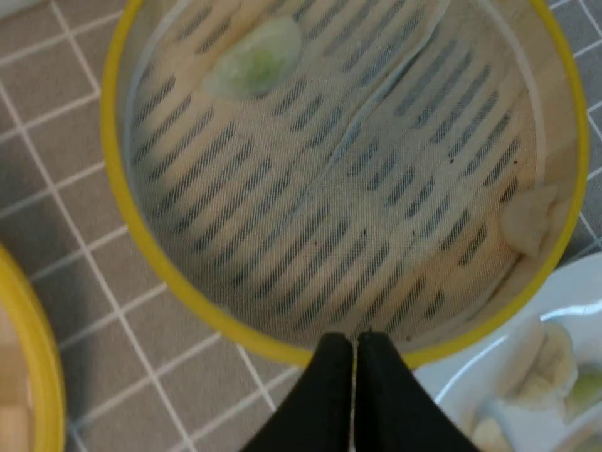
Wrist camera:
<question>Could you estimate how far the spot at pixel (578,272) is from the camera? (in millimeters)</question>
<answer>346 millimetres.</answer>
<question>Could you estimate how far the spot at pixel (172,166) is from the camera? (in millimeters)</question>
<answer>318 millimetres.</answer>
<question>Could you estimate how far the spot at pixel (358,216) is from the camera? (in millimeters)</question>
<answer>327 millimetres.</answer>
